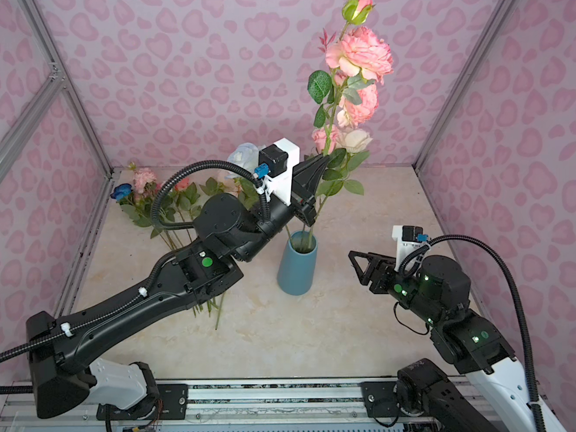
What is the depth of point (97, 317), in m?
0.419
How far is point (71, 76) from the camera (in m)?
0.976
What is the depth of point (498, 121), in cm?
88.8
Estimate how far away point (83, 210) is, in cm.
112.1
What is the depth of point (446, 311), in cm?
52.0
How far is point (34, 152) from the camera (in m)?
0.870
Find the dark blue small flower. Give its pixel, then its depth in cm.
(122, 191), 107.0 cm
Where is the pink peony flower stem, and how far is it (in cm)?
(143, 177), 104.6 cm
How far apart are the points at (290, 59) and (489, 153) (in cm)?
62.7
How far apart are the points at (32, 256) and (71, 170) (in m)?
0.301
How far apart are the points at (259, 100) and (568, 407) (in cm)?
106.9
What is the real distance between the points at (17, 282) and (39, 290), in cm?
9.2
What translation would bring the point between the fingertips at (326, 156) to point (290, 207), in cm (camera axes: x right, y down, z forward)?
-6.2, 7.8, -3.4
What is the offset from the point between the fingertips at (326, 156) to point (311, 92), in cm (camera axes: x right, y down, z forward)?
-4.5, -6.8, -10.5
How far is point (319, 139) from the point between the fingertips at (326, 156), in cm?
16.3
